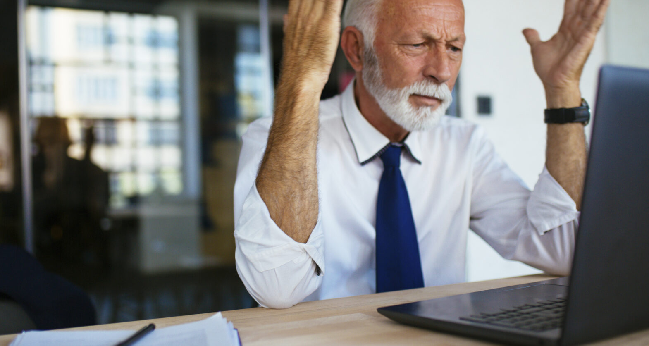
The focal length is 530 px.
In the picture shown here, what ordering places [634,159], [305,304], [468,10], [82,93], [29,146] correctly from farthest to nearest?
1. [82,93]
2. [29,146]
3. [468,10]
4. [305,304]
5. [634,159]

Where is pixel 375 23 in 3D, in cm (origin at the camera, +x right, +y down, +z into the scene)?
(14, -42, 152)

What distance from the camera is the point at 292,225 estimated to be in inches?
39.8

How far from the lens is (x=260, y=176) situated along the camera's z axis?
1.05m

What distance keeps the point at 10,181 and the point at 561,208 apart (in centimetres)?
388

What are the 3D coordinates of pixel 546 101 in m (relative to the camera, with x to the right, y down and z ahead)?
(0.58, -0.19, 1.39)

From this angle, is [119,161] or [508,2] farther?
[119,161]

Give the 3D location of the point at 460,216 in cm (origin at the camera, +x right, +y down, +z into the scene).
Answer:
(38, 12, 150)

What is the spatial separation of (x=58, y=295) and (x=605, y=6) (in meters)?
1.40

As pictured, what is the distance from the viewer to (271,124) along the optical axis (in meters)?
1.12

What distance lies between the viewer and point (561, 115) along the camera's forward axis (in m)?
1.33

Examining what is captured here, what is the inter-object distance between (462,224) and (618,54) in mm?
2397

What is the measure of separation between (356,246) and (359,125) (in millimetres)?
331

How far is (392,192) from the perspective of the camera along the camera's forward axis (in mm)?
1318

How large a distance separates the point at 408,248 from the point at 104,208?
3734 millimetres

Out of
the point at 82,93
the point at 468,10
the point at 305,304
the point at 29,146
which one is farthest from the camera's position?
the point at 82,93

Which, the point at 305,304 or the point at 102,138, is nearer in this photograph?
the point at 305,304

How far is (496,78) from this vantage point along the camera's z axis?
302cm

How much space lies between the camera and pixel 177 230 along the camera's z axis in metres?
4.77

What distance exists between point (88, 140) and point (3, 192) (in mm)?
778

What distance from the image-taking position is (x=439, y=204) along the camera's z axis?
1.48 m

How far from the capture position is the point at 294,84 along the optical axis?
1.05 m

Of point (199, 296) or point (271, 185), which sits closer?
point (271, 185)
